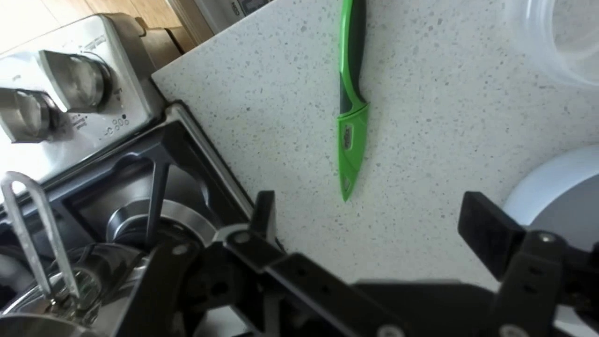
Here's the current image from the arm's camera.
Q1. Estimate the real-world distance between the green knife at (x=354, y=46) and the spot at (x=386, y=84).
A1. 4.4 centimetres.

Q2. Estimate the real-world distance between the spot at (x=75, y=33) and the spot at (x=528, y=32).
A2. 38.9 centimetres.

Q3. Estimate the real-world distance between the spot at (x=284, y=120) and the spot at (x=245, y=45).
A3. 7.6 centimetres.

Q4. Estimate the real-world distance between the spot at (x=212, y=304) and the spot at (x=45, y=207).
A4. 15.0 centimetres.

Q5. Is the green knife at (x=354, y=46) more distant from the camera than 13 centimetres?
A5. Yes.

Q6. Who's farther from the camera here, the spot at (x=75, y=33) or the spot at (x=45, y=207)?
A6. The spot at (x=75, y=33).

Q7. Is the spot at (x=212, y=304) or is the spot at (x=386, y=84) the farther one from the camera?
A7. The spot at (x=386, y=84).

